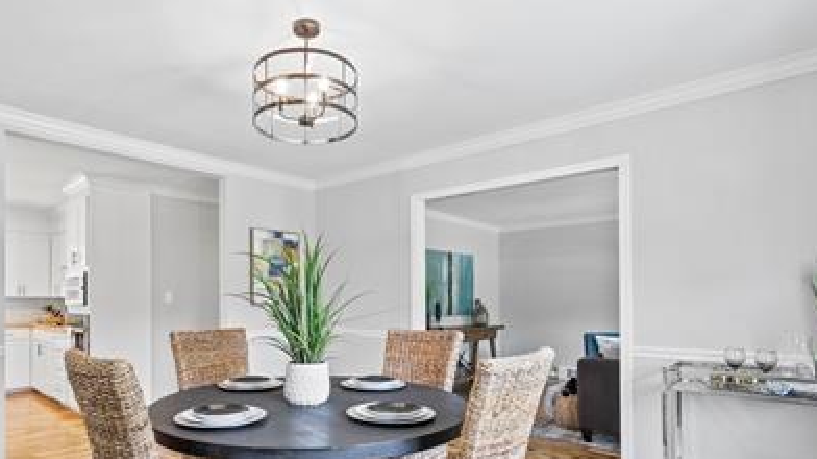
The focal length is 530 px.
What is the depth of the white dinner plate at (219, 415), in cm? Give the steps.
Opposite edges: (173, 417), (266, 417)
Real span ≈ 30.3 cm
Apparent span = 266 − 173 = 93 px
Depth = focal length × real span ÷ apparent span = 530 × 30.3 ÷ 93 = 172.7 cm
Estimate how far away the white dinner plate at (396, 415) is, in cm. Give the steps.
Opposite edges: (345, 413), (436, 413)
Real span ≈ 30.6 cm
Apparent span = 436 − 345 = 91 px
Depth = focal length × real span ÷ apparent span = 530 × 30.6 ÷ 91 = 178.2 cm
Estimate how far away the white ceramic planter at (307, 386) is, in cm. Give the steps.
Opposite edges: (283, 384), (330, 384)
Real span ≈ 18.6 cm
Apparent span = 330 − 283 = 47 px
Depth = focal length × real span ÷ apparent span = 530 × 18.6 ÷ 47 = 209.7 cm
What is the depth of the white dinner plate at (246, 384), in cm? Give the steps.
Opposite edges: (217, 383), (284, 383)
Real span ≈ 31.0 cm
Apparent span = 284 − 217 = 67 px
Depth = focal length × real span ÷ apparent span = 530 × 31.0 ÷ 67 = 245.2 cm
